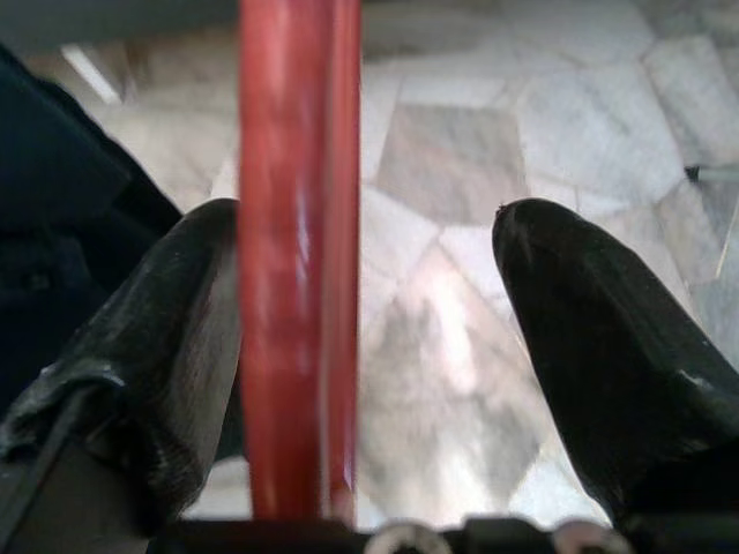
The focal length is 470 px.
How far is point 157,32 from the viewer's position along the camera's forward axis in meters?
0.782

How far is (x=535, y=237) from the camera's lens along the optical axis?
81 mm

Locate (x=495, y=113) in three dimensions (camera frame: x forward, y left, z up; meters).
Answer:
(0.871, -0.236, 0.290)

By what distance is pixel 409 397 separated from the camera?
0.695 m

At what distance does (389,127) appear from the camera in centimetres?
88.5

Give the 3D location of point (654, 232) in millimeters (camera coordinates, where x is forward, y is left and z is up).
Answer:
(757, -463, 60)

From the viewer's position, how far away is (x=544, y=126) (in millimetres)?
850

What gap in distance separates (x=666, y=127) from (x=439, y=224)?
0.445m

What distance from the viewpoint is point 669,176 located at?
2.601 ft

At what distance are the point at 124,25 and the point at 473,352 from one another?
2.556ft

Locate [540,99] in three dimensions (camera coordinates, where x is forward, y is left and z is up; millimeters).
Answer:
(872, -321, 317)

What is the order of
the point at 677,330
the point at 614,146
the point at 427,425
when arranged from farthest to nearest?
the point at 614,146, the point at 427,425, the point at 677,330

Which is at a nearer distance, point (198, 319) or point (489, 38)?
point (198, 319)

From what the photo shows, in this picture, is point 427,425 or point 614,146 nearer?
point 427,425

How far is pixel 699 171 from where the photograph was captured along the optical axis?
77.5cm

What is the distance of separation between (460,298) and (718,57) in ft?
2.225

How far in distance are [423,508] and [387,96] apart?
721mm

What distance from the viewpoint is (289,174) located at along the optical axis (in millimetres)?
64

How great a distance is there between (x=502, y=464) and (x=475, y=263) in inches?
12.00

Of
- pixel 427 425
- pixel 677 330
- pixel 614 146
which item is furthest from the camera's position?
pixel 614 146

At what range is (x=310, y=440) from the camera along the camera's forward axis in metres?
0.063

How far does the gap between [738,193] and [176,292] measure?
95.8cm

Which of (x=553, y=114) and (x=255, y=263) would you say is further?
(x=553, y=114)
